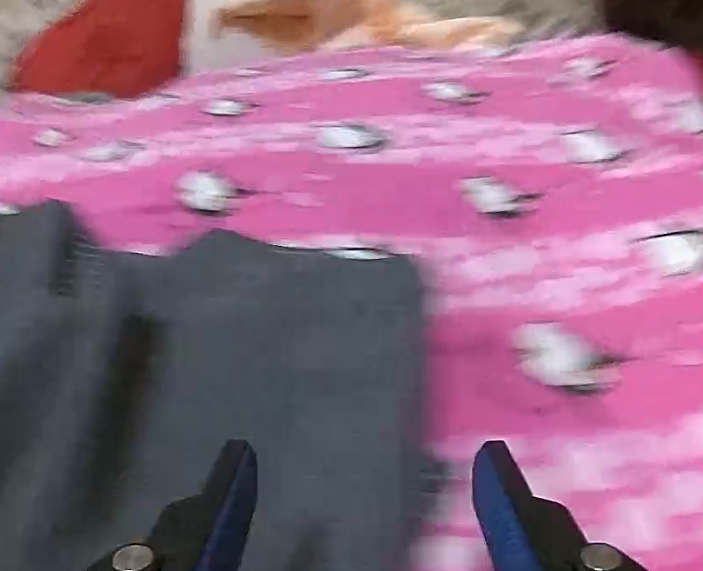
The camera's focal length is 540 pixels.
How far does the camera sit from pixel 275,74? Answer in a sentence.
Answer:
The depth of pixel 275,74 is 21.0 in.
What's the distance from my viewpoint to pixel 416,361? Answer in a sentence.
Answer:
The distance from the camera to pixel 416,361 is 8.7 in.
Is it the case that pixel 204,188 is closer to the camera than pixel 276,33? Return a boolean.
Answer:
true
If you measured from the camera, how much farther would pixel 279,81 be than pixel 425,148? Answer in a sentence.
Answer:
Relative to pixel 425,148, pixel 279,81 is further back by 4.9 in.
